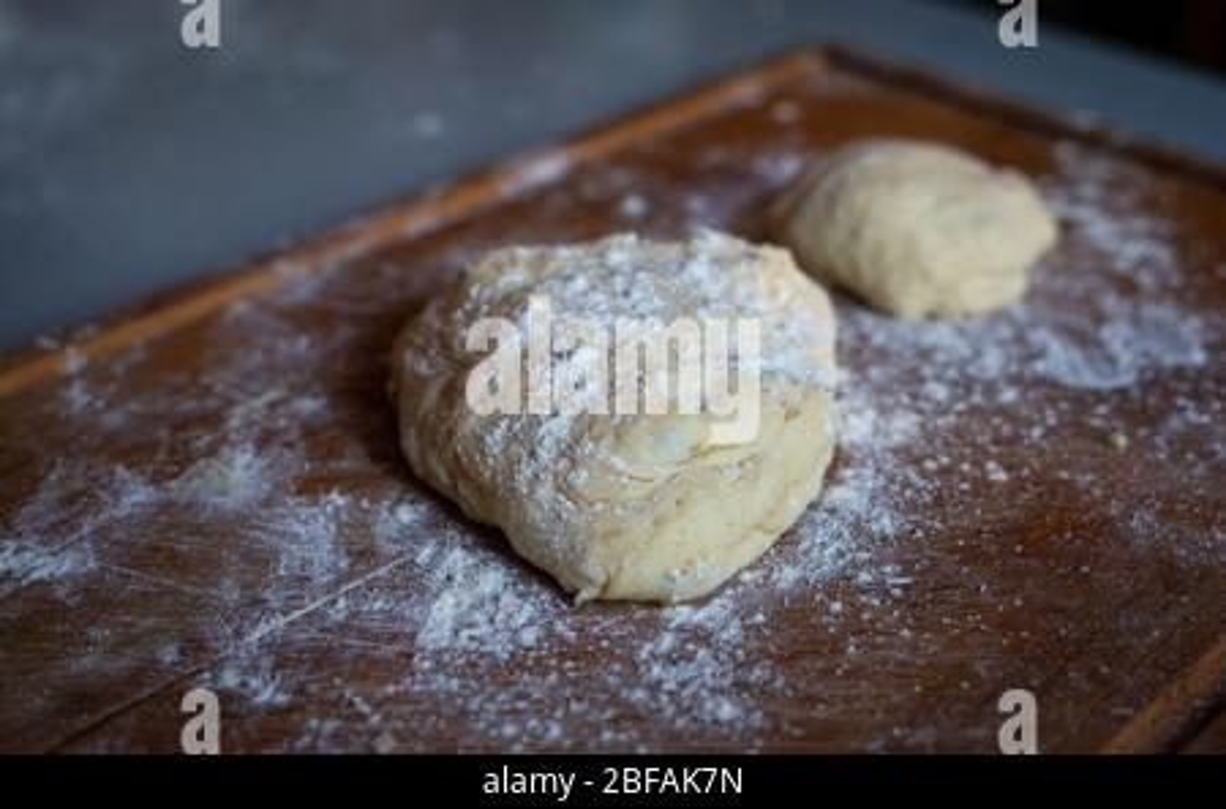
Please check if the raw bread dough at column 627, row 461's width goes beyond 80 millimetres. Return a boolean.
true
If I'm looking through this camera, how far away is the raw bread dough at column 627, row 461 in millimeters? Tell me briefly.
Looks like 685 millimetres.
